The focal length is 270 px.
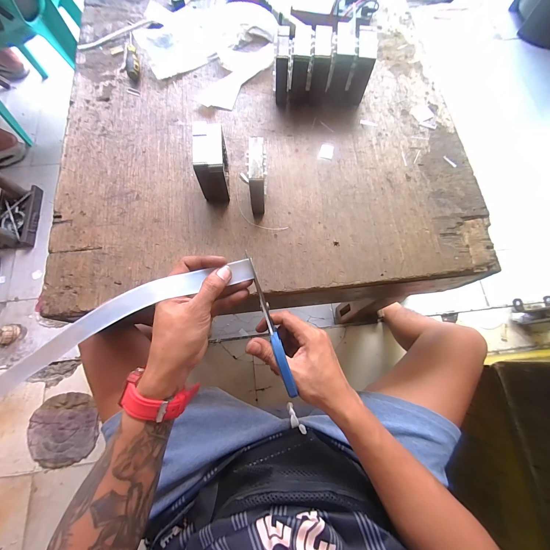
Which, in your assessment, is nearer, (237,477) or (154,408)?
(154,408)

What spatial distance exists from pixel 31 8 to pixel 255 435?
4.588 feet

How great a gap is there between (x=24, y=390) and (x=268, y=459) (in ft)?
2.747

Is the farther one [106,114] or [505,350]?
[505,350]

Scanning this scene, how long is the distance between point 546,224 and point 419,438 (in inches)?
65.83

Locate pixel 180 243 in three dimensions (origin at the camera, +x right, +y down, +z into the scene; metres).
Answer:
(-0.135, -0.045, 0.382)

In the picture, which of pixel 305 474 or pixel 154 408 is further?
pixel 305 474

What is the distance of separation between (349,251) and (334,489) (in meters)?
0.305

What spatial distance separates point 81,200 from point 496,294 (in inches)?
67.62

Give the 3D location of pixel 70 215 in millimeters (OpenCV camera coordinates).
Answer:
(-299, -86, 392)

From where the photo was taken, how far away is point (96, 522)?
10.07 inches

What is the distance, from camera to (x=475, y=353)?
48.1cm

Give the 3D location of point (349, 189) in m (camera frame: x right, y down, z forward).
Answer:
(0.115, -0.133, 0.413)

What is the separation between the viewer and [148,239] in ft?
1.259

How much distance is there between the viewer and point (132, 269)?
370 mm

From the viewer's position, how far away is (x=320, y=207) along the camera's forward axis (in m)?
0.404

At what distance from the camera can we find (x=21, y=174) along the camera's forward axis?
1.190 m

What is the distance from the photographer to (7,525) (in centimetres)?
69.0

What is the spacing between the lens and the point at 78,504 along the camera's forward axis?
0.262m

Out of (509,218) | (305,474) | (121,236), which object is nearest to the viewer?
(305,474)

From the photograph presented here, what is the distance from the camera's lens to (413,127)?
1.491ft

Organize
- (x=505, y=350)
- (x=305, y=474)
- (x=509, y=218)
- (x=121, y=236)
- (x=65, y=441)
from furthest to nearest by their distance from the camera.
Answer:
(x=509, y=218), (x=505, y=350), (x=65, y=441), (x=121, y=236), (x=305, y=474)

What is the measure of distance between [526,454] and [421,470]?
274 millimetres
